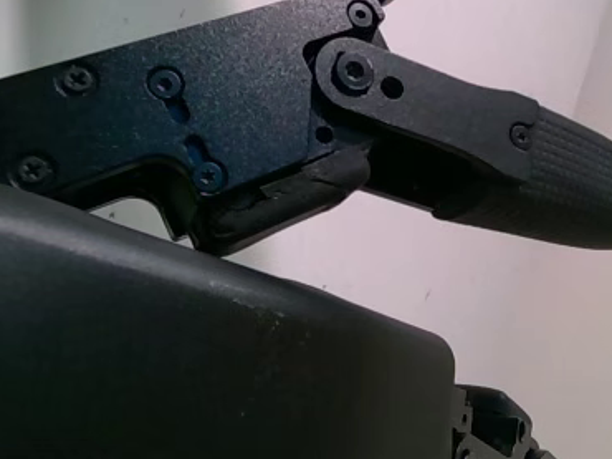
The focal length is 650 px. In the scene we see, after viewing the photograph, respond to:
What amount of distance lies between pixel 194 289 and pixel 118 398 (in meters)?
0.012

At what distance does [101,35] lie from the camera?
0.244 m

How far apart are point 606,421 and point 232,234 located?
774mm

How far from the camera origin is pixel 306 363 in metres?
0.074

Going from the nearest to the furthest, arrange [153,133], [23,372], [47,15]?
[23,372] → [153,133] → [47,15]

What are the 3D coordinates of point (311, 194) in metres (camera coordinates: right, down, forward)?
(0.001, -0.005, 0.087)

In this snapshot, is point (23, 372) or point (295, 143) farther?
point (295, 143)

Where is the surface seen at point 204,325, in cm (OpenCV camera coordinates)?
(-1.0, 0.9, 6.6)

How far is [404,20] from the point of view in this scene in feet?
1.299

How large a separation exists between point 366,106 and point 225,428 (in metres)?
0.044

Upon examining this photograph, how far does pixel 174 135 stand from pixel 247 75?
0.012 meters

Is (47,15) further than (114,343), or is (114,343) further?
(47,15)

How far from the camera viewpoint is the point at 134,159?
3.12 inches

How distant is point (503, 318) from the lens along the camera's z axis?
0.654m

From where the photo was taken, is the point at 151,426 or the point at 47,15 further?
the point at 47,15

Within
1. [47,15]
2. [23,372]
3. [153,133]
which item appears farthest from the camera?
[47,15]

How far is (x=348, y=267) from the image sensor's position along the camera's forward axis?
406mm

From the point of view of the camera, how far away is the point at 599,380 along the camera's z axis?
0.754 meters

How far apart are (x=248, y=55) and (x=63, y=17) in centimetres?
17.3

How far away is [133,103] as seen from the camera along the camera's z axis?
7.9cm

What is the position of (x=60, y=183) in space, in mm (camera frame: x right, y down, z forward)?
(-27, -5, 76)

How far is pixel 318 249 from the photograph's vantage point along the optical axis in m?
0.378
